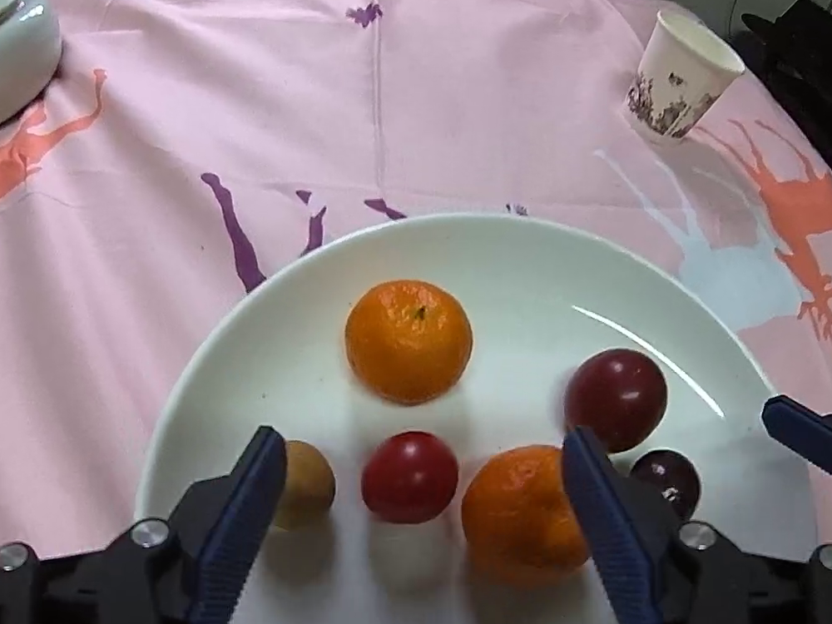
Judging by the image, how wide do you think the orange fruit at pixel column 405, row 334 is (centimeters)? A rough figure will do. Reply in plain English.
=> The real-world width of the orange fruit at pixel column 405, row 334 is close to 4 centimeters.
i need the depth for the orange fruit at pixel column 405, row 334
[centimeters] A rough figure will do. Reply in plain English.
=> The camera sees the orange fruit at pixel column 405, row 334 at a depth of 17 centimeters.
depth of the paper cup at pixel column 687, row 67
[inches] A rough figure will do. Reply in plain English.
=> The range from the camera to the paper cup at pixel column 687, row 67 is 11 inches.
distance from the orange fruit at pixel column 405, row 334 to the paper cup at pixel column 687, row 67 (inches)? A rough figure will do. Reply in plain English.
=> The segment joining the orange fruit at pixel column 405, row 334 and the paper cup at pixel column 687, row 67 has a length of 10 inches.
